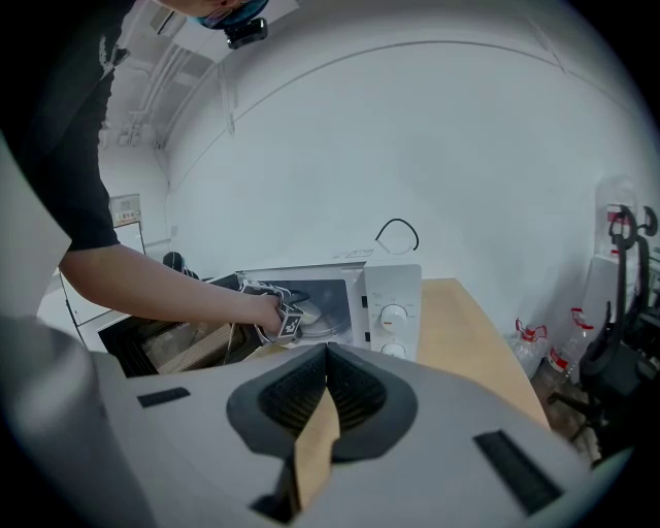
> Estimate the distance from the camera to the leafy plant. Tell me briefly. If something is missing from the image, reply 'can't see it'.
can't see it
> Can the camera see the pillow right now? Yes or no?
No
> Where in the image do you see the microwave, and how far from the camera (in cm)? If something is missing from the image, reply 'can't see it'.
(392,300), 20.0 centimetres
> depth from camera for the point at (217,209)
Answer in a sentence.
The estimated depth of the point at (217,209) from the camera is 108.6 centimetres.
